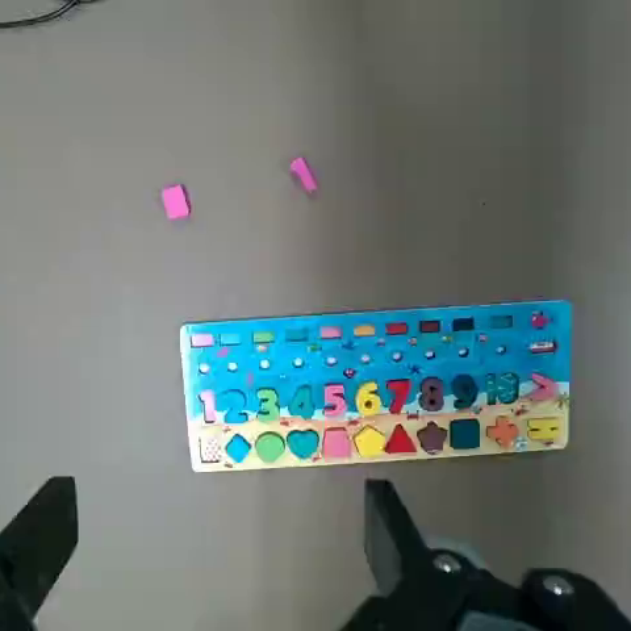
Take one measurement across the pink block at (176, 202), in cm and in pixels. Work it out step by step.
Actual size: about 3.6 cm
Edge pixels: (172, 186), (180, 218)
Size in the image = sqrt((180 - 172)^2 + (218 - 186)^2) = 33 px
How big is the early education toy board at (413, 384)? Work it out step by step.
Actual size: about 45.1 cm
Edge pixels: (186, 398), (569, 375)
Size in the image = sqrt((569 - 186)^2 + (398 - 375)^2) = 384 px
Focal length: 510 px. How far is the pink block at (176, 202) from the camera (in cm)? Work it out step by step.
Distance = focal length * actual size / size in the image = 510 * 3.6 / 33 = 55.6 cm
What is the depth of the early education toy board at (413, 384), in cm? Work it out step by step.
Distance = focal length * actual size / size in the image = 510 * 45.1 / 384 = 59.9 cm
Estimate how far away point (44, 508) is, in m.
0.121
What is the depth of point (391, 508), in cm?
11.8
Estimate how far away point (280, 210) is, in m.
0.573
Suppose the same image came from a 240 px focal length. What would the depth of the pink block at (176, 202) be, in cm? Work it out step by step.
Distance = focal length * actual size / size in the image = 240 * 3.6 / 33 = 26.2 cm
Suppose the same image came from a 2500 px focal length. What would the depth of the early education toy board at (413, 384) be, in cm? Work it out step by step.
Distance = focal length * actual size / size in the image = 2500 * 45.1 / 384 = 293.6 cm
